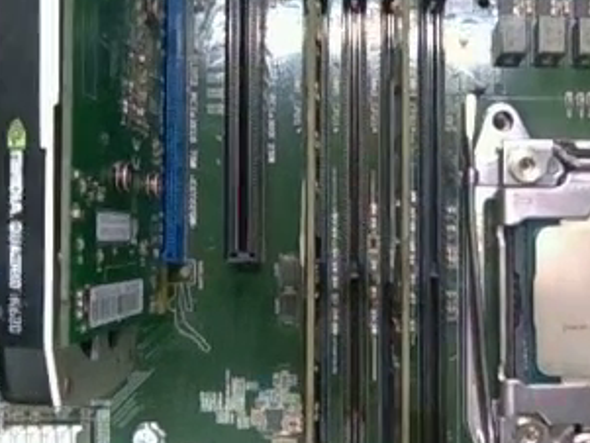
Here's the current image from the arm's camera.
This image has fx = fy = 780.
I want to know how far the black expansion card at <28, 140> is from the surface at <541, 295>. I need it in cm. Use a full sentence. The real-world distance between the black expansion card at <28, 140> and the surface at <541, 295> is approximately 12.6 cm.
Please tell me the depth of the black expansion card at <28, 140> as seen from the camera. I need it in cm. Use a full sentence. Measured from the camera, the black expansion card at <28, 140> is 14.0 cm away.
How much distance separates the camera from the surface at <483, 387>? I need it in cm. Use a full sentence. In this image, the depth of the surface at <483, 387> is roughly 19.8 cm.
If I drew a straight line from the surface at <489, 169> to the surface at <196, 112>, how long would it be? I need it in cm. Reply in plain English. Straight-line distance, the surface at <489, 169> to the surface at <196, 112>: 7.9 cm.
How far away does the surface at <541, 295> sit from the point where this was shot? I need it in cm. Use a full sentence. The surface at <541, 295> lies at roughly 19.4 cm from the camera.
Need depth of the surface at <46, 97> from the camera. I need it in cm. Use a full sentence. As far as I can tell, the surface at <46, 97> is 14.0 cm from the camera.
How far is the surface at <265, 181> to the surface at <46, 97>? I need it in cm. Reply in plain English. Straight-line distance, the surface at <265, 181> to the surface at <46, 97>: 7.6 cm.
